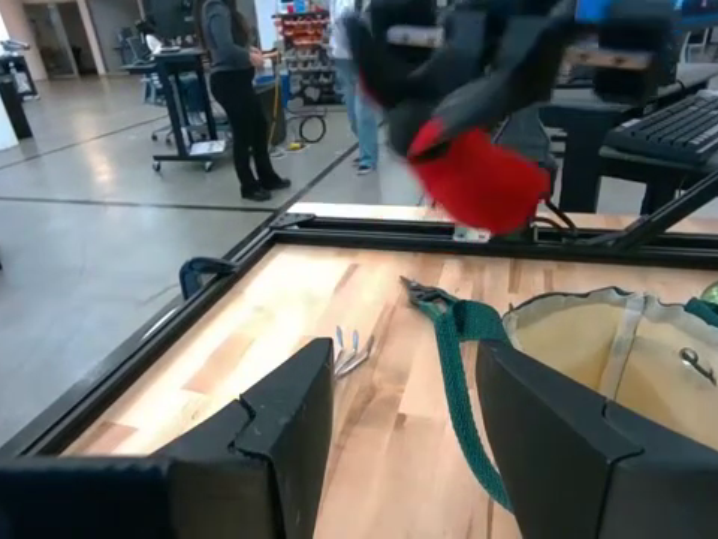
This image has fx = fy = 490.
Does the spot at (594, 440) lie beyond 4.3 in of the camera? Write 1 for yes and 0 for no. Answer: 0
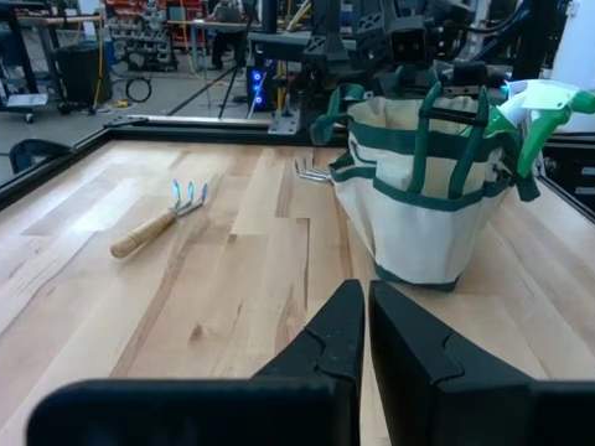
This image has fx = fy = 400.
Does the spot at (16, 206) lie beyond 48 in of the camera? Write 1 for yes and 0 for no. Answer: 0
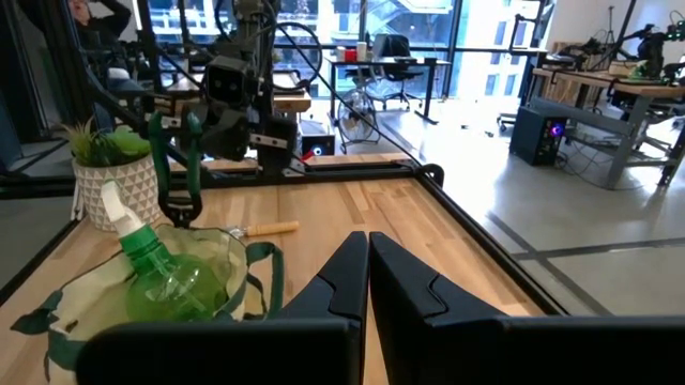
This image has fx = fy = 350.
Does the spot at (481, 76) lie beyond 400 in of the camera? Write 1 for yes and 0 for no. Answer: 0
